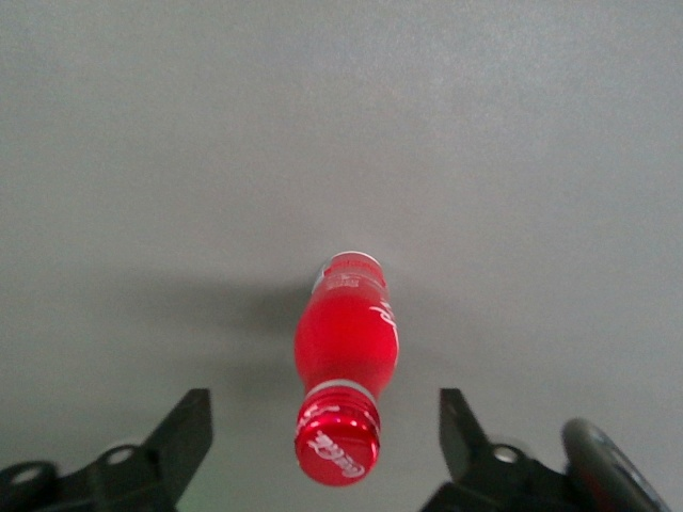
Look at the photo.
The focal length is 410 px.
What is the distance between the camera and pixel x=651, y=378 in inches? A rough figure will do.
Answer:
Approx. 13 inches
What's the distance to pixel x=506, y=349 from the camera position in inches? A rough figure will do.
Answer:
Approx. 12 inches
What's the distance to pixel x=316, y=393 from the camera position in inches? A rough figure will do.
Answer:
Approx. 6 inches
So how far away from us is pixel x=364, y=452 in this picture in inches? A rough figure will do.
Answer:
Approx. 6 inches
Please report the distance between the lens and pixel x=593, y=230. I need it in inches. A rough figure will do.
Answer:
Approx. 12 inches
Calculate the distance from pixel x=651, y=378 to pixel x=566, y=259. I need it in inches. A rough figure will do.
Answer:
Approx. 5 inches
